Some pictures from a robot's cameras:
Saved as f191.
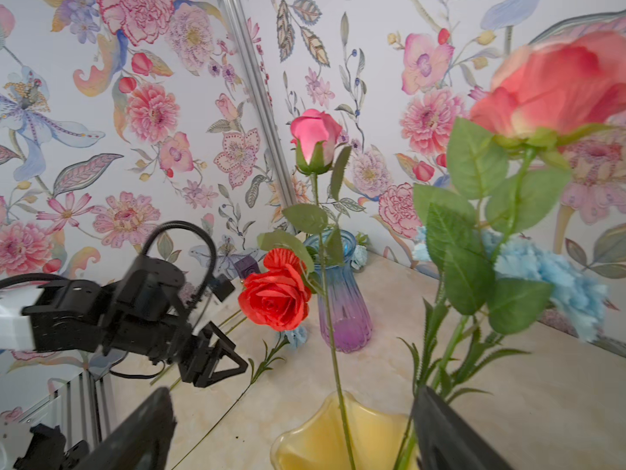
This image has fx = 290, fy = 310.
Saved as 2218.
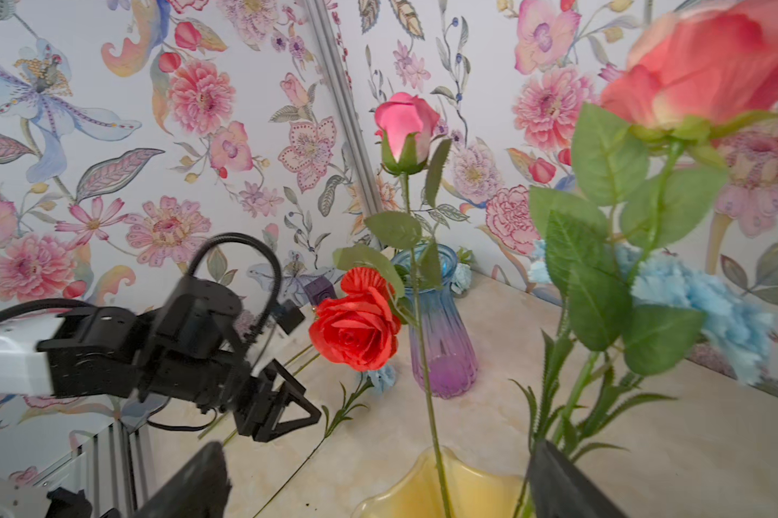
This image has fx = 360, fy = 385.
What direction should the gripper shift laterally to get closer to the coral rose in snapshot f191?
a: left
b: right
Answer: b
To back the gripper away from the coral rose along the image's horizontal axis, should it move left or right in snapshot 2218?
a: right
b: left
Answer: b
